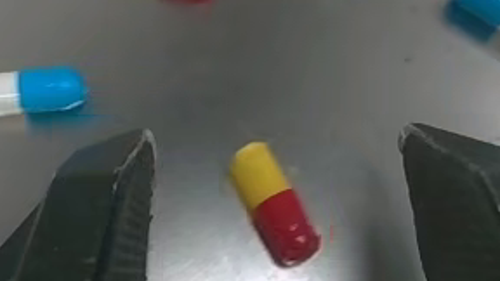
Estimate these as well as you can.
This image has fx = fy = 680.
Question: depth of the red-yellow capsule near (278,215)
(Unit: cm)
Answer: 10.6 centimeters

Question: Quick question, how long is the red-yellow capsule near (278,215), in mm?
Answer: 20 millimeters

